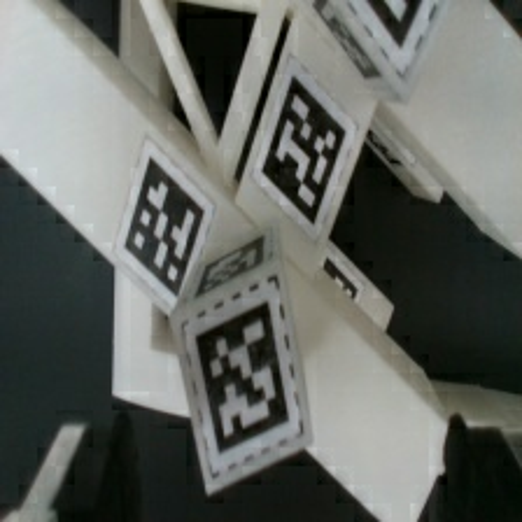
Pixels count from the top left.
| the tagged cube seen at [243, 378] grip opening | 29 mm |
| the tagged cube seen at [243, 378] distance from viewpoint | 96 mm |
